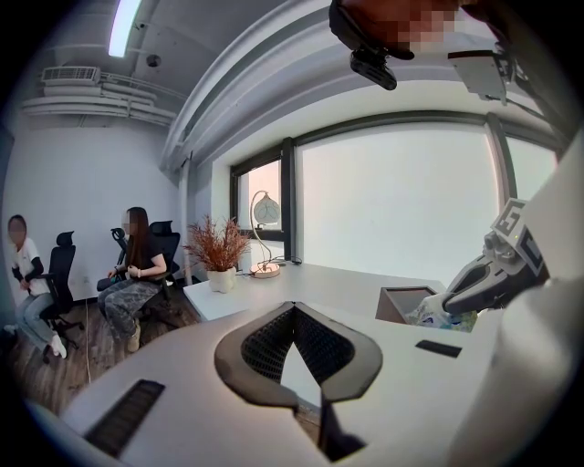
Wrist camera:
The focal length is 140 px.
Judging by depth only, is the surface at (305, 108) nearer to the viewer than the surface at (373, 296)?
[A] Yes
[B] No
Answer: [B]
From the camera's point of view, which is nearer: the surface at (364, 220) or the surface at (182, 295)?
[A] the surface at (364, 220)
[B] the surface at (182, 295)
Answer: [A]
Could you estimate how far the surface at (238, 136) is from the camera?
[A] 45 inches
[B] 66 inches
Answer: [A]
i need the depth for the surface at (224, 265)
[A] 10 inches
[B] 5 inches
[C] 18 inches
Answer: [C]
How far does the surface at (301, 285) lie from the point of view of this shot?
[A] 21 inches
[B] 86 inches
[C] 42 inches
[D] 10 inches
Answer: [A]
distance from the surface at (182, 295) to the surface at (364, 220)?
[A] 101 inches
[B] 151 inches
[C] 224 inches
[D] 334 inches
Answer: [A]
